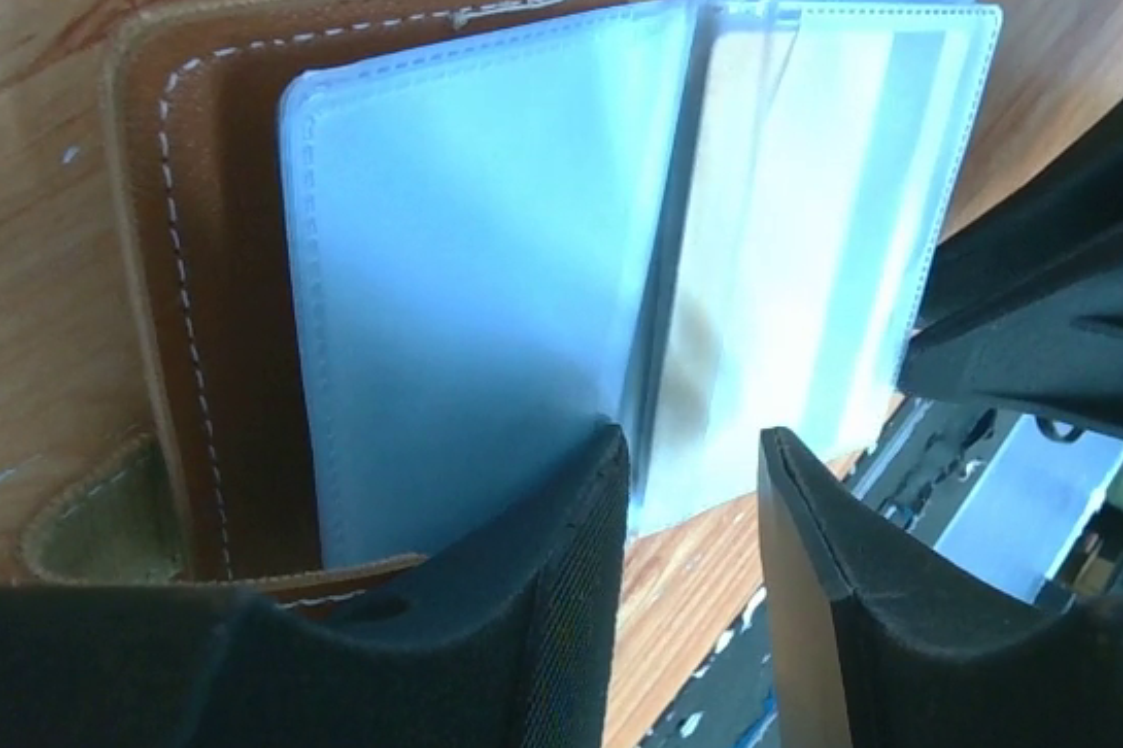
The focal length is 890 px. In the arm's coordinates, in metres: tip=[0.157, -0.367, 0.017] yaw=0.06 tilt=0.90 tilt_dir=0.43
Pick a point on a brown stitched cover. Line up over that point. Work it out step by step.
Brown stitched cover: pixel (209, 58)
Where the gripper would land: (674, 428)
Gap right in the image ≈ -0.057 m
Gap up in the image ≈ 0.075 m
Image right, in the arm's axes = (cos(yaw), sin(yaw)) = (cos(0.06), sin(0.06)) = (0.998, 0.060)
Image up, in the arm's axes = (-sin(yaw), cos(yaw)) = (-0.060, 0.998)
Move = gap right × image right + gap up × image up = -0.057 × (0.998, 0.060) + 0.075 × (-0.060, 0.998) = (-0.061, 0.071) m
Target = tip + move = (0.157, -0.367) + (-0.061, 0.071) = (0.096, -0.296) m
Distance to move = √((-0.061)² + 0.071²) = 0.094 m
Lined up already (within 0.02 m)? 0.094 ≥ 0.02, so no
